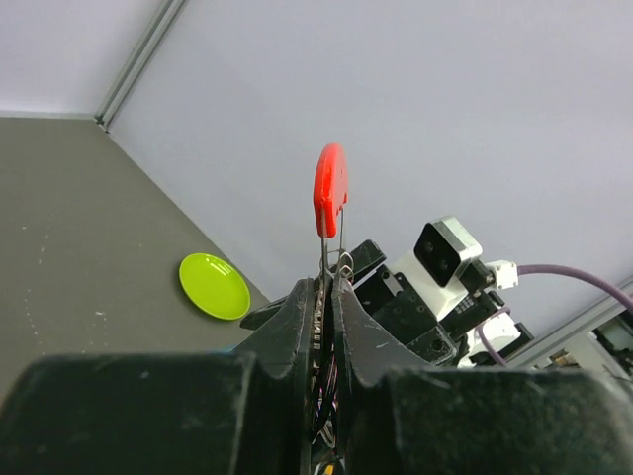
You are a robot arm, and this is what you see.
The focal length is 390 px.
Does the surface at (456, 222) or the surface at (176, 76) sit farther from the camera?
the surface at (176, 76)
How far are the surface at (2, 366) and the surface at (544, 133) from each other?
84.2 centimetres
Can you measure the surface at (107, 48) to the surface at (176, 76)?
13.6 centimetres
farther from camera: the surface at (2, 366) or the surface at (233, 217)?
the surface at (233, 217)
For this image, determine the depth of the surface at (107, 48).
76.6 centimetres
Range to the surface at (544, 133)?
66.8 centimetres
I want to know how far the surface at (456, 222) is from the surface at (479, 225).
48.3 centimetres
